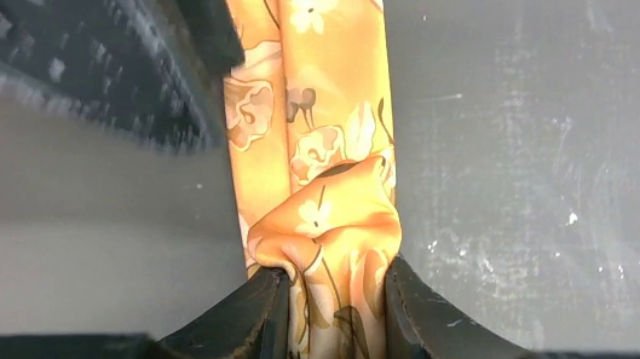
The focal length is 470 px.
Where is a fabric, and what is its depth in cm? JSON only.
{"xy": [307, 99], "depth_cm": 14.6}
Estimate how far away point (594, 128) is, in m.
0.15
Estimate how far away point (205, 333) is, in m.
0.08
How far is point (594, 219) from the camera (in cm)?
14.7
